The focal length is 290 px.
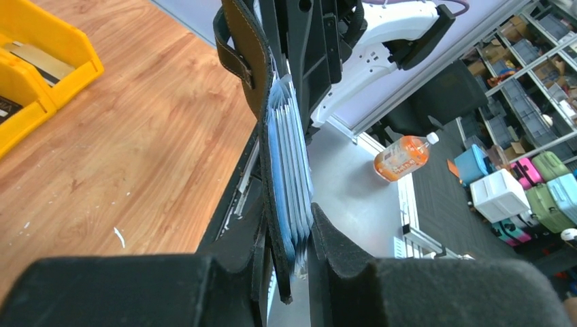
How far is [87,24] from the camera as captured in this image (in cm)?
57.9

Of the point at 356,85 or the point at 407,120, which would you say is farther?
the point at 407,120

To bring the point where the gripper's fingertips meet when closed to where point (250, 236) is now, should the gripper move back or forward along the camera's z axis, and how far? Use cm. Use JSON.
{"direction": "back", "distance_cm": 5.6}

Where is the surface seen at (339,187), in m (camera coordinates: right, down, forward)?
(0.125, 0.055, 0.799)

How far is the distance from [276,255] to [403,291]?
74 mm

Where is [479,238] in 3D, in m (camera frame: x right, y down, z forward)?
(2.132, 0.820, 3.341)

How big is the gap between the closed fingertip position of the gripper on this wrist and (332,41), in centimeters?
13.2

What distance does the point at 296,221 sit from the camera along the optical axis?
0.112 m

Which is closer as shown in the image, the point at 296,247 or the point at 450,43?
the point at 296,247

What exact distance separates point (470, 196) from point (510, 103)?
66.56 inches

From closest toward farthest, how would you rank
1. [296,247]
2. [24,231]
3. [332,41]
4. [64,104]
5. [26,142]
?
[296,247], [332,41], [24,231], [26,142], [64,104]

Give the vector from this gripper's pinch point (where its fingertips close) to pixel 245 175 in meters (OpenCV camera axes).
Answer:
(-0.102, 0.000, 0.478)

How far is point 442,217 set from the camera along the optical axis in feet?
10.024

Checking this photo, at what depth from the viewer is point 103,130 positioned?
1.610 feet

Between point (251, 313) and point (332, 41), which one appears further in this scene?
point (332, 41)

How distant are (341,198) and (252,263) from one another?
2.330 ft

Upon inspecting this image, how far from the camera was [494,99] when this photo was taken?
15.852 ft

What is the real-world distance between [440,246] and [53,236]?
94.4 cm

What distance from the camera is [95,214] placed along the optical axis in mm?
421

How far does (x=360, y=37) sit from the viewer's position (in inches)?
14.10

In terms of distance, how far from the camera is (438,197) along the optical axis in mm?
3247

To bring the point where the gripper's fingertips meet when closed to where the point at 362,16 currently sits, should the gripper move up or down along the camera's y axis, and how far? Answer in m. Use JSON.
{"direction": "up", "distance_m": 0.194}

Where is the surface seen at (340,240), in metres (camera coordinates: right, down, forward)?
(0.015, 0.023, 0.092)

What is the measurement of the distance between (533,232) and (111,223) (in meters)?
4.563

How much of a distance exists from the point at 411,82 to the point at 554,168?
393.6 centimetres

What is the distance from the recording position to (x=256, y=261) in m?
0.093

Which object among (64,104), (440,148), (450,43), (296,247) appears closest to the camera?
(296,247)
